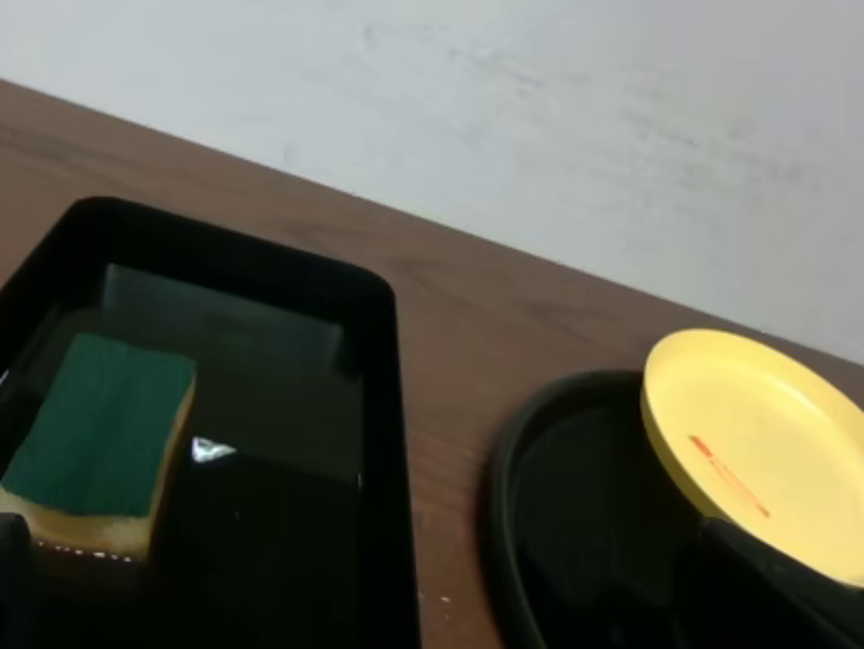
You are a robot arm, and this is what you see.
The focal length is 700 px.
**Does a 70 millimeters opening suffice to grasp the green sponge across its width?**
yes

